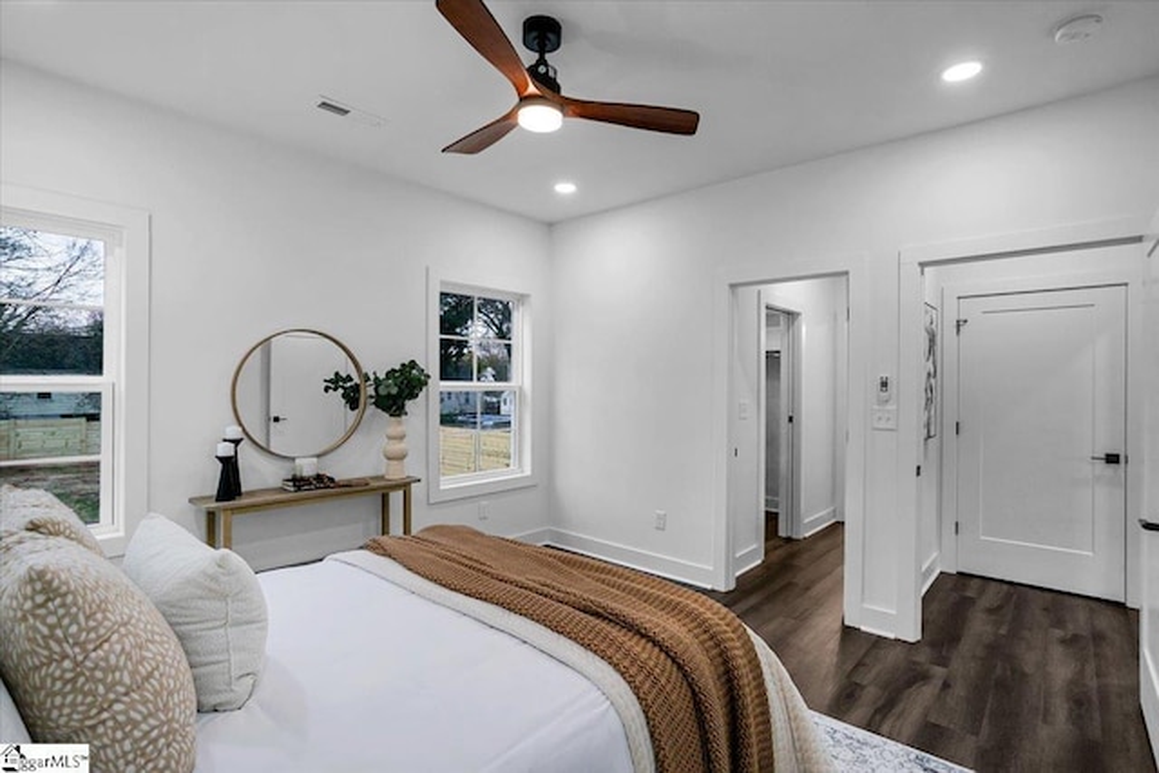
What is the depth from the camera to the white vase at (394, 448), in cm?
373.8
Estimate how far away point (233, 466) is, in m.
3.046
